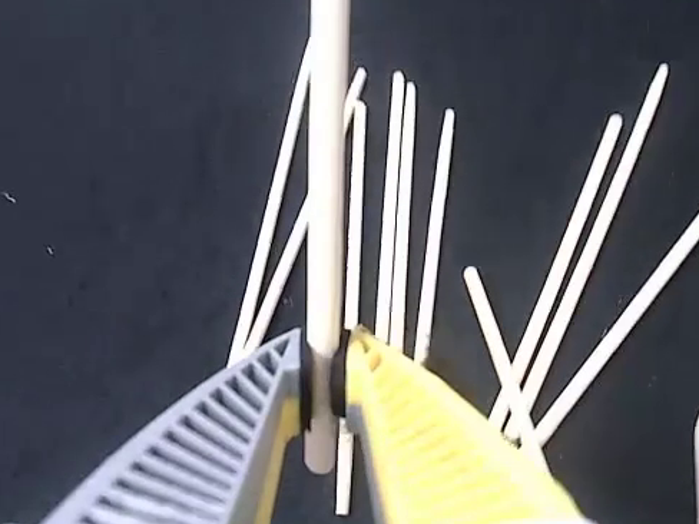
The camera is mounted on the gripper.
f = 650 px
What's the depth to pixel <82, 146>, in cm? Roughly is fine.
34 cm
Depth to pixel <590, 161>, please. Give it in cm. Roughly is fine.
28 cm
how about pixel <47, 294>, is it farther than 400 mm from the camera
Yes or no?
no
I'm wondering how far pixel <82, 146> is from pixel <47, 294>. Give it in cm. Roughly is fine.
9 cm
